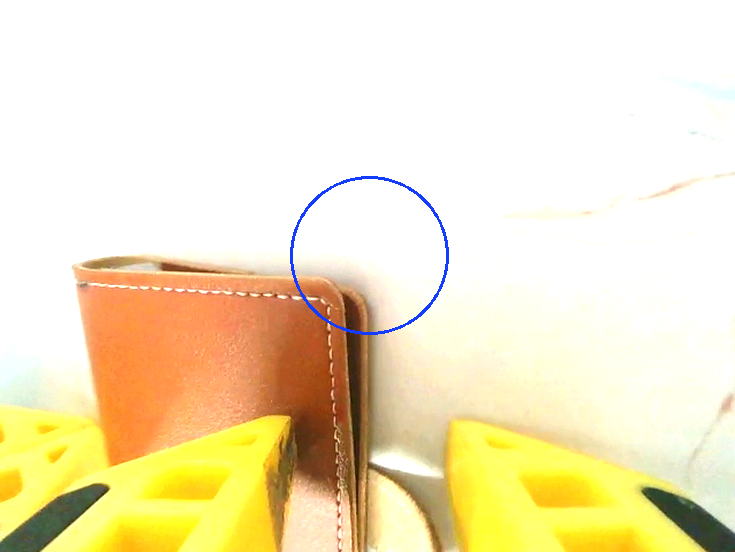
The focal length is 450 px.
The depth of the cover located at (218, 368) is 0.095 m.
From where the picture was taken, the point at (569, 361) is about 0.077 m away.
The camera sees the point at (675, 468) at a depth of 0.074 m.
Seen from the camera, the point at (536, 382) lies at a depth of 0.081 m.
